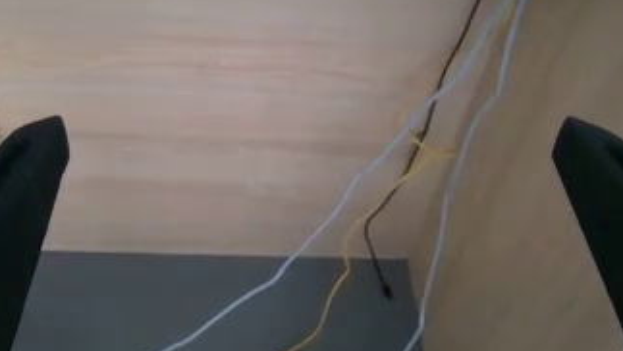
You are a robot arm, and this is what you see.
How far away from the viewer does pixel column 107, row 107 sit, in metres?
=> 0.972 metres
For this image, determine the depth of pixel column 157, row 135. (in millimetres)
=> 1023 millimetres
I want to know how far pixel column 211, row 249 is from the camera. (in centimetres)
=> 124.4 centimetres
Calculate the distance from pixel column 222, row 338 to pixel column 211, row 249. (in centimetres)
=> 17.5 centimetres
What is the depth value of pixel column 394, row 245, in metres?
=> 1.256 metres
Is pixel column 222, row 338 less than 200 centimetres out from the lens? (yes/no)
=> yes
